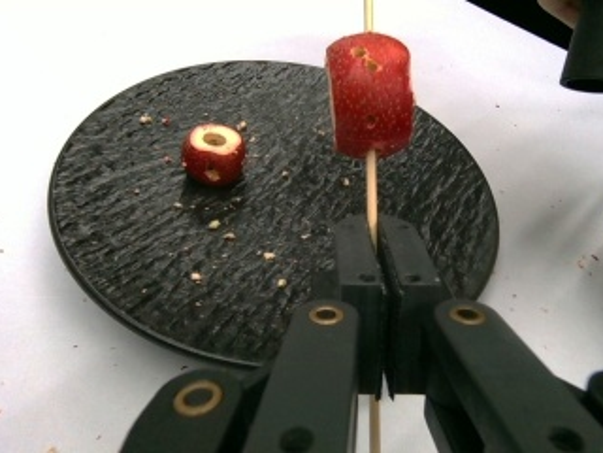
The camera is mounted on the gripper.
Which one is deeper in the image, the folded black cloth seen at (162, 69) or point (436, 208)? I can't spot any folded black cloth.
At which pixel can you see a red fruit chunk, and how far away, in millimetres? (366, 97), 83 millimetres
